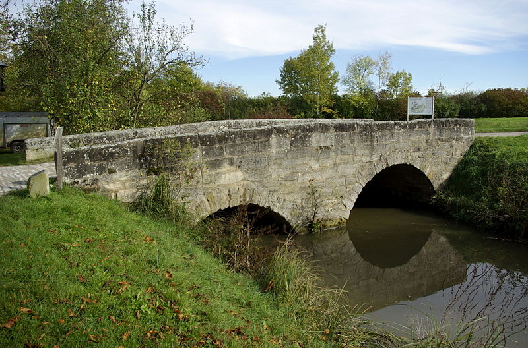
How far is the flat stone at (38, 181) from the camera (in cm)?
524.6
